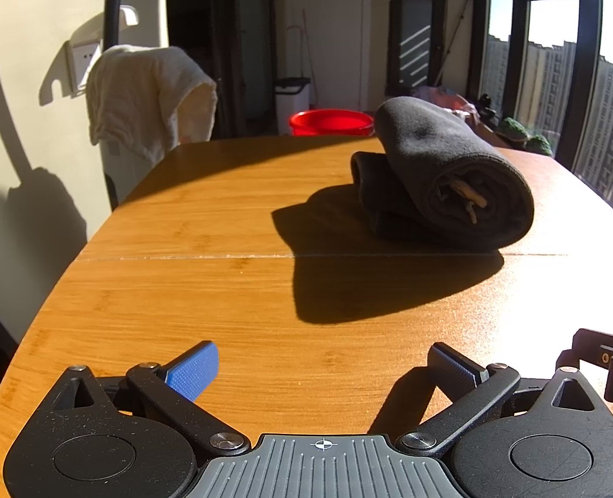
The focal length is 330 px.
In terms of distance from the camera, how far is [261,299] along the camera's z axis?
0.603 feet

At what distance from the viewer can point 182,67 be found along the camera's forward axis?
379 mm

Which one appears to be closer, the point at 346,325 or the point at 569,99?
the point at 346,325

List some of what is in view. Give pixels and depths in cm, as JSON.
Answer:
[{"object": "dark grey garment", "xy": [444, 184], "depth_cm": 18.8}, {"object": "wooden table", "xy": [217, 293], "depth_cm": 18.8}, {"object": "red basin", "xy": [330, 121], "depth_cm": 145.5}, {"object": "white cloth", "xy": [147, 97], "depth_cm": 37.3}]

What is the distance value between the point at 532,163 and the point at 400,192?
31.1 cm

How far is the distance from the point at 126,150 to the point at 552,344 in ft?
1.75

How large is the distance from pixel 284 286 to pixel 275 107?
2204mm

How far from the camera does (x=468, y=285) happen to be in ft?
0.62

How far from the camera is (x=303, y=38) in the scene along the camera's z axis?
81.88 inches

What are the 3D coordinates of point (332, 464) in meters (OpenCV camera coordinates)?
(0.005, 0.041, 0.053)

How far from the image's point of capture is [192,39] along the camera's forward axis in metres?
1.63

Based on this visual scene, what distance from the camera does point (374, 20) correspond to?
1937 millimetres

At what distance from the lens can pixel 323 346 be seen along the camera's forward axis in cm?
15.7

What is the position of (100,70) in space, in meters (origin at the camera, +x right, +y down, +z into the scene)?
(-0.293, -0.258, 0.344)

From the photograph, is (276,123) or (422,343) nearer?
(422,343)

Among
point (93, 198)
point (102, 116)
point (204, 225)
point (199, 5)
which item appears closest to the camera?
point (204, 225)

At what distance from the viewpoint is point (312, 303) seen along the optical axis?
0.18m

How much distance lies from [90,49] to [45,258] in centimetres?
42.6
